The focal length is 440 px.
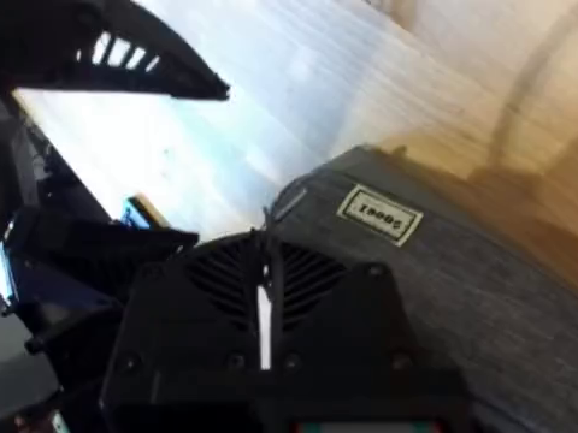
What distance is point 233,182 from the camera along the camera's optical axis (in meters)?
0.349

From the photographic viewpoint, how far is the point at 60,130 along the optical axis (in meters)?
0.528

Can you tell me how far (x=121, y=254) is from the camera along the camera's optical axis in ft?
0.817

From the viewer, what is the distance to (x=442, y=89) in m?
0.223

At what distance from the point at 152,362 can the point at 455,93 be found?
187mm

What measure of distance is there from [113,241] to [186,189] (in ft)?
0.499

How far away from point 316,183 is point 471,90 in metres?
0.088

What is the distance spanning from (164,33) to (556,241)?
7.75 inches

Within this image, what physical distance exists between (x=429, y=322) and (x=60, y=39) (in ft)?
0.608

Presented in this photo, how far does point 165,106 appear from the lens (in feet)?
1.231

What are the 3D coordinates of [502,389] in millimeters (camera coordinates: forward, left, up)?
(172, -80, -65)

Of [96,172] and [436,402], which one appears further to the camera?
[96,172]

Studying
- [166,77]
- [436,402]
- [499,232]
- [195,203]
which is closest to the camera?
[436,402]

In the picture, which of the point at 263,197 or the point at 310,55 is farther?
the point at 263,197

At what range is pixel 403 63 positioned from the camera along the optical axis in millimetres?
231

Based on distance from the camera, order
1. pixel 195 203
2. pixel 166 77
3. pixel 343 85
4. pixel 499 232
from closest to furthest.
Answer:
pixel 166 77, pixel 499 232, pixel 343 85, pixel 195 203

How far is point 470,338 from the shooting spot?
0.184 meters

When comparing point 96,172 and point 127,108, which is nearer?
point 127,108

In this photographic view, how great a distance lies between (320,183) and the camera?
240 millimetres

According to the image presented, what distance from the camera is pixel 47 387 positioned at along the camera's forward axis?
319 millimetres

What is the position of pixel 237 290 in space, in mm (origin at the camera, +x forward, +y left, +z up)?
(144, 17, -24)

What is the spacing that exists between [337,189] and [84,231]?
14.4 centimetres

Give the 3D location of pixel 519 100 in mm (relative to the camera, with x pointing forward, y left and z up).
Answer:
(204, -103, 52)
